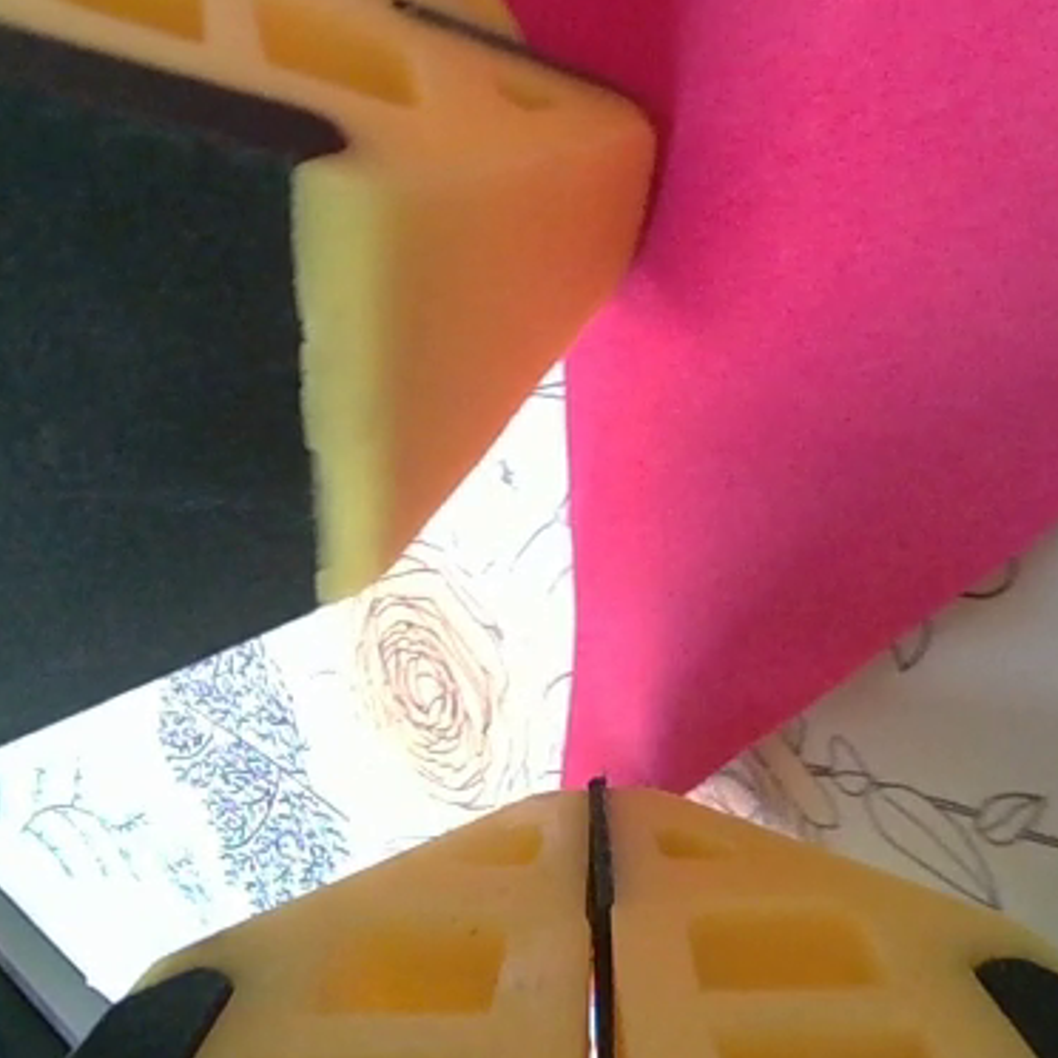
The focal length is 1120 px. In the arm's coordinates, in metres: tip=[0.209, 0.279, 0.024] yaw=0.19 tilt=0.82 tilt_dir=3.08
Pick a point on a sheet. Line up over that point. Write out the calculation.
Sheet: pixel (1033, 160)
Going straight down, the gripper lands at: (676, 790)
Error right in the image: about 0.028 m
Error up in the image: about 0.056 m
Image right, in the arm's axes = (cos(yaw), sin(yaw)) = (cos(0.19), sin(0.19)) = (0.982, 0.189)
Image up, in the arm's axes = (-sin(yaw), cos(yaw)) = (-0.189, 0.982)
Move = error right * image right + error up * image up = 0.028 * (0.982, 0.189) + 0.056 * (-0.189, 0.982) = (0.017, 0.060) m
Target = tip + move = (0.209, 0.279) + (0.017, 0.060) = (0.226, 0.339) m
Length of the move = sqrt(0.017^2 + 0.060^2) = 0.062 m
Lined up before the move (within 0.02 m)? 0.062 >= 0.02, so no
